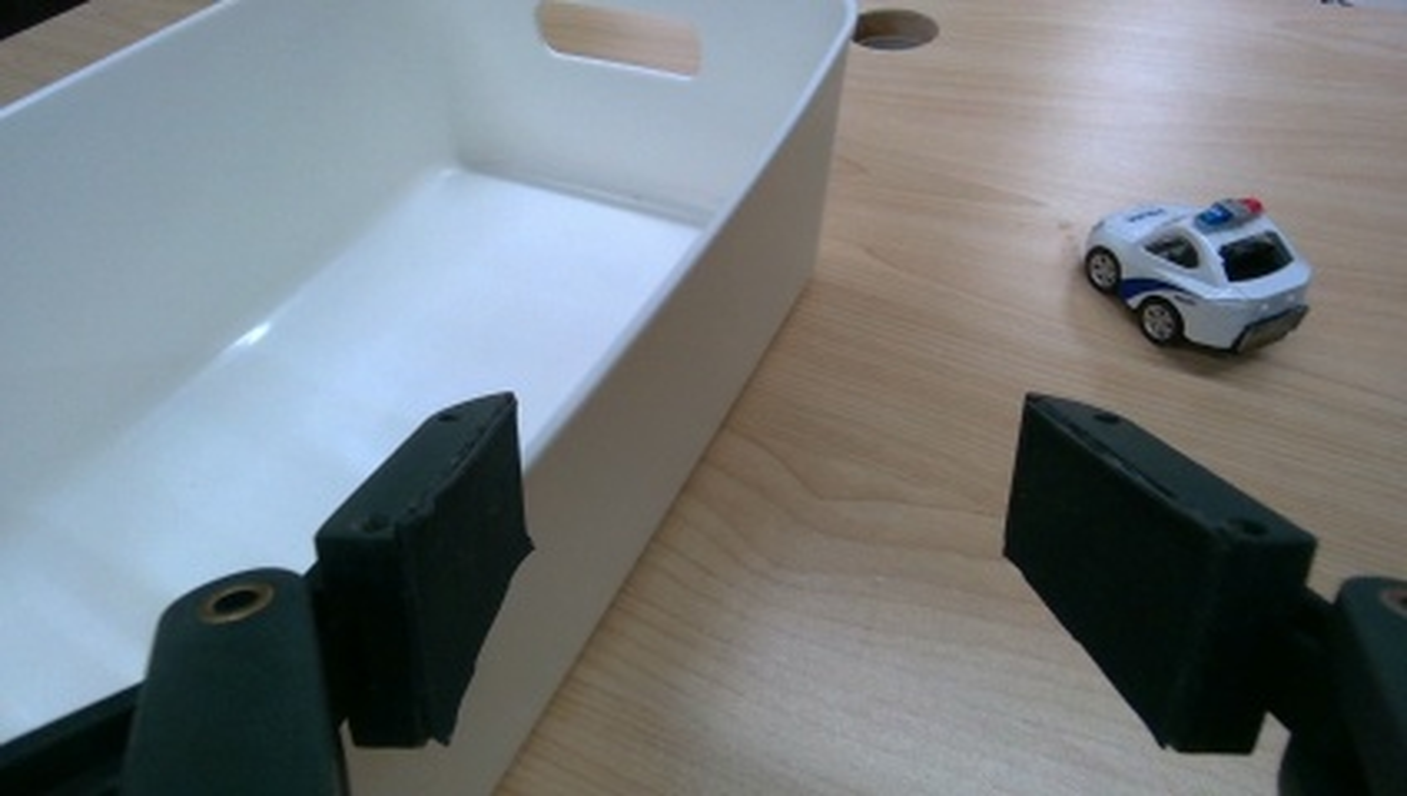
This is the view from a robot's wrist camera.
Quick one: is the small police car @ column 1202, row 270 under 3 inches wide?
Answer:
yes
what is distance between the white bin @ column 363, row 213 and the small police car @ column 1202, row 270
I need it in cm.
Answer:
That's roughly 30.5 centimetres.
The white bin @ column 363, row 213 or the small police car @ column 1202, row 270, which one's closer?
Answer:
The small police car is nearer the lens.
